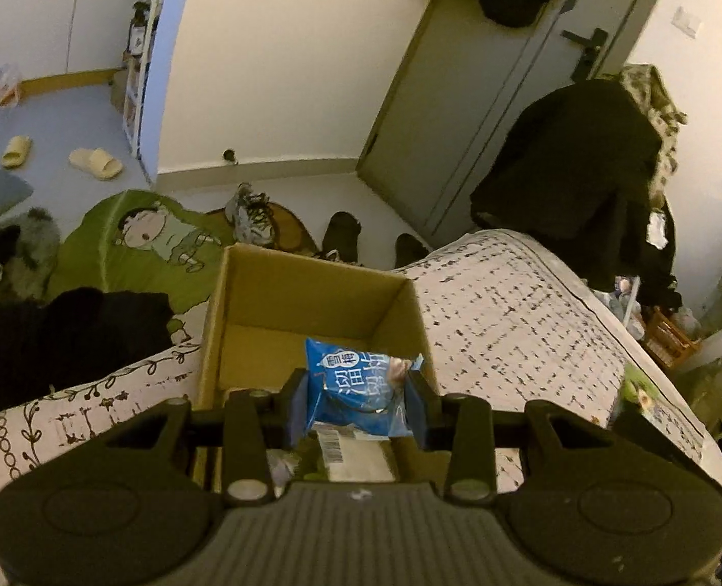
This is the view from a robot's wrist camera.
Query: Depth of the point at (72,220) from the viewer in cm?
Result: 88.6
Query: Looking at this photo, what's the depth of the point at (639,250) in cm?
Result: 66.8
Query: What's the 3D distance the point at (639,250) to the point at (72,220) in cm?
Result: 149.7
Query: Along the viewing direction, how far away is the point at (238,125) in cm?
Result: 116.6
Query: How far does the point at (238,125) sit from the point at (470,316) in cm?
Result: 107.1
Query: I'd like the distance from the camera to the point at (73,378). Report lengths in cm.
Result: 57.7
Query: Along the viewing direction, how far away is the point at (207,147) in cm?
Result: 114.9
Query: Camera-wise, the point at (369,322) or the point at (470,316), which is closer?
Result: point at (369,322)
